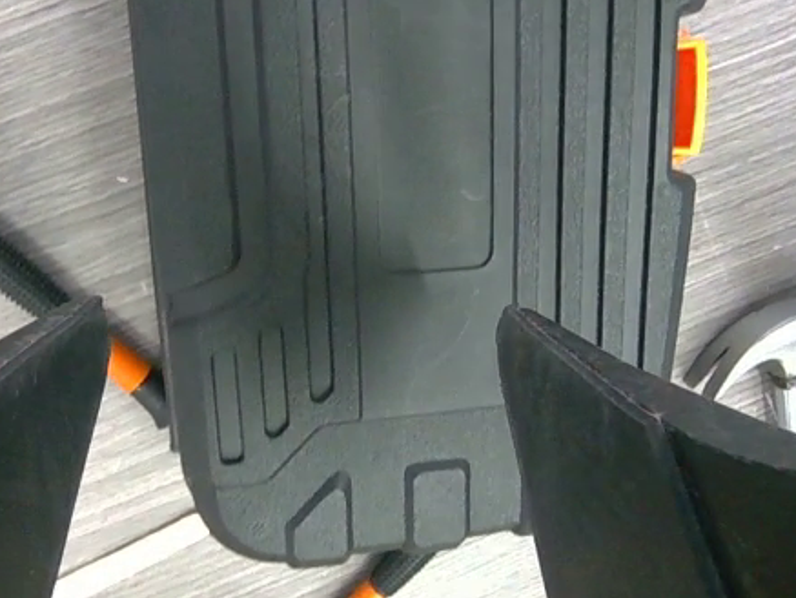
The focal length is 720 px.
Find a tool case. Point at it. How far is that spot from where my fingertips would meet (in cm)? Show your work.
Where the fingertips would meet: pixel (301, 314), depth: about 14.9 cm
Tool case: pixel (407, 2), depth: about 16.4 cm
Forward = object depth - fingertip depth = 16.4 - 14.9 = 1.5 cm
Right of the fingertips: about 2.4 cm
Down from the fingertips: about -7.0 cm
Total distance = sqrt(forward^2 + right^2 + down^2) = sqrt(1.5^2 + 2.4^2 + (-7.0)^2) = 7.6 cm
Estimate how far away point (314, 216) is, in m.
0.17
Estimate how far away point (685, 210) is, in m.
0.18
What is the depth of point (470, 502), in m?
0.19
